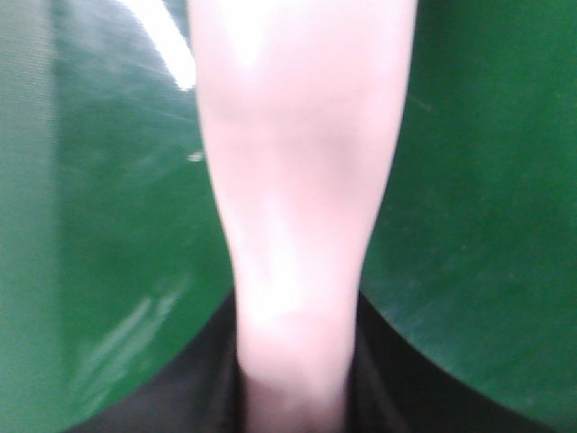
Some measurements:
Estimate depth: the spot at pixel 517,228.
About 18.8 centimetres from the camera.
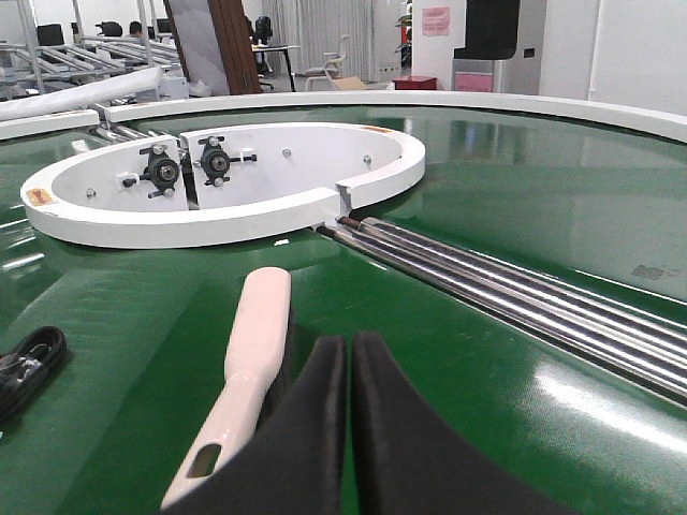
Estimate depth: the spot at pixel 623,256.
About 57.5 centimetres from the camera.
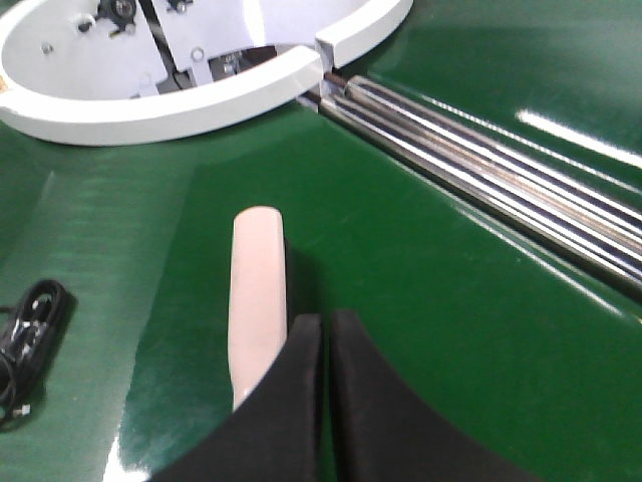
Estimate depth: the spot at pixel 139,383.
About 36.4 centimetres from the camera.
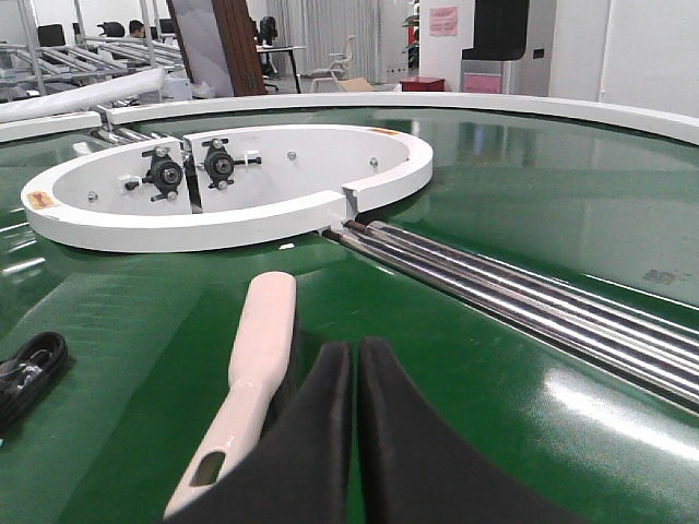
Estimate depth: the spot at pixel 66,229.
About 65.5 centimetres from the camera.
